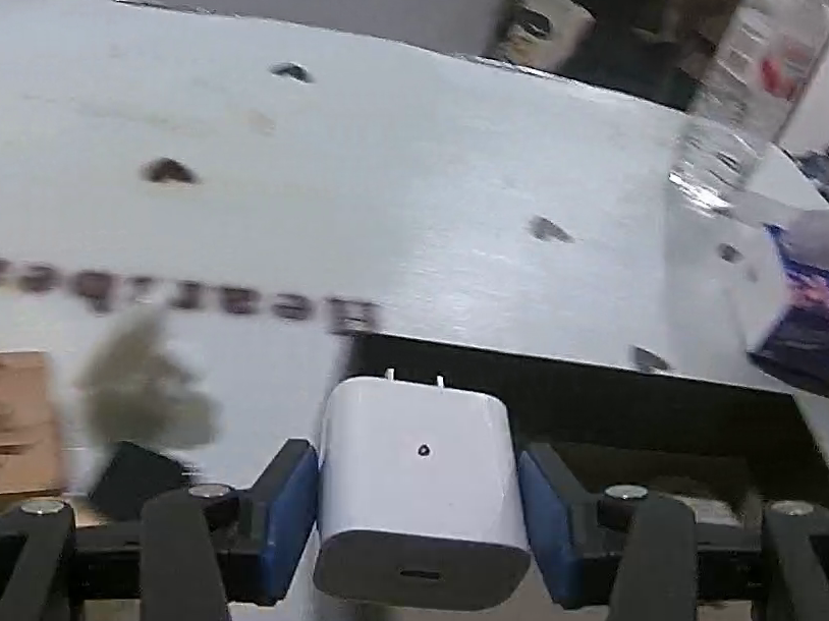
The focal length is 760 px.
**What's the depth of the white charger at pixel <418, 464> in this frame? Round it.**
14 centimeters

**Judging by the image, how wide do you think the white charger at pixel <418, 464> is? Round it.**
4 centimeters

